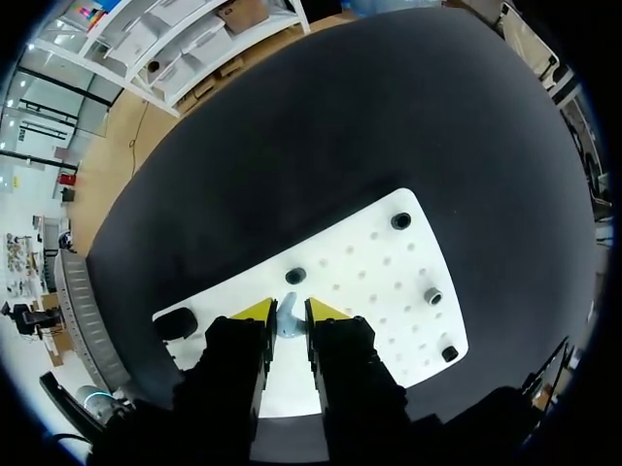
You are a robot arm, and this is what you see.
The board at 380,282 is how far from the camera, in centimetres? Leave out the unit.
13.1
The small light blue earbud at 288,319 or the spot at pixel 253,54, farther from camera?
spot at pixel 253,54
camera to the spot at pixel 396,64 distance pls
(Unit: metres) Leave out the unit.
0.136
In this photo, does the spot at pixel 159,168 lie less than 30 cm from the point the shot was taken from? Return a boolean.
True
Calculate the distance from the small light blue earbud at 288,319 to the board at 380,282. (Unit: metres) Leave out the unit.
0.071
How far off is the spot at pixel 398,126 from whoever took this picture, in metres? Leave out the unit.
0.137
